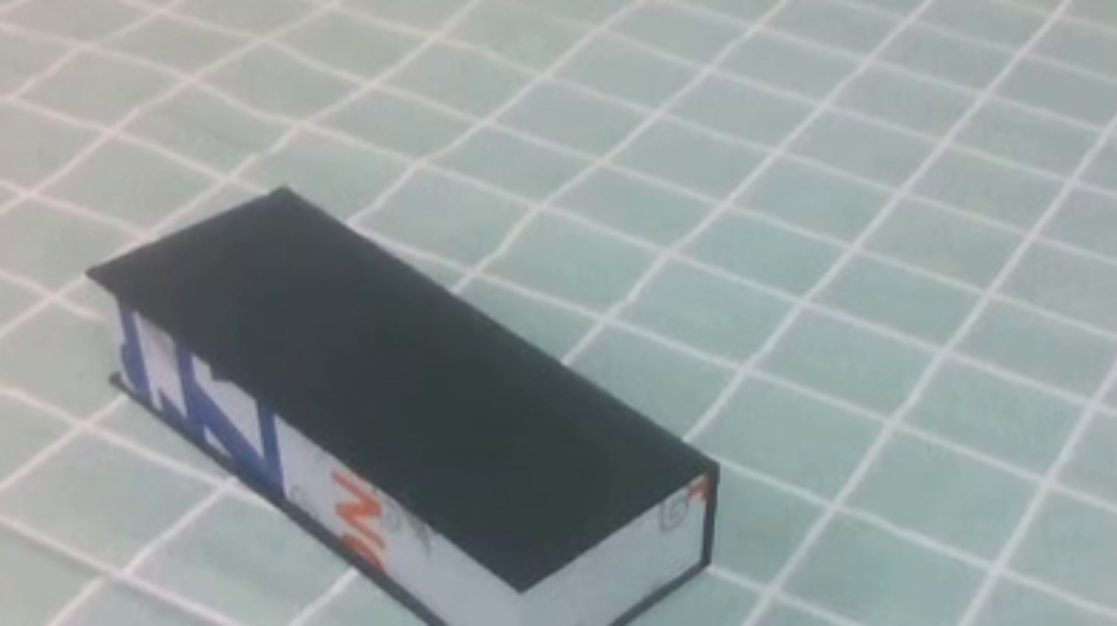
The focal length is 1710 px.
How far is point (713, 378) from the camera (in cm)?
51.7
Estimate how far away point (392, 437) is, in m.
0.42
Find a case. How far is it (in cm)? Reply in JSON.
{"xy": [418, 426], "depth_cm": 42.8}
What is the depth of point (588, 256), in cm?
56.1
